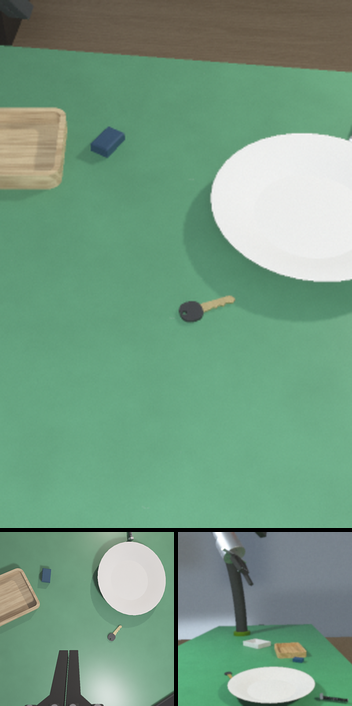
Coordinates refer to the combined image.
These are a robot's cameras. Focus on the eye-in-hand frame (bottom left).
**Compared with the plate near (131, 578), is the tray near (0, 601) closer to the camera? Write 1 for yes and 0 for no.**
1

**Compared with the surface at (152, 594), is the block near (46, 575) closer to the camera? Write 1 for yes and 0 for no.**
1

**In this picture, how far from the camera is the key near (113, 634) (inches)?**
Looks like 15.9 inches.

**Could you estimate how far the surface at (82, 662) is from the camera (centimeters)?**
Roughly 38.8 centimeters from the viewpoint.

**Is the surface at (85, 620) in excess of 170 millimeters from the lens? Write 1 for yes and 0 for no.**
1

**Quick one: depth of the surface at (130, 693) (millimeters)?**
That's 414 millimeters.

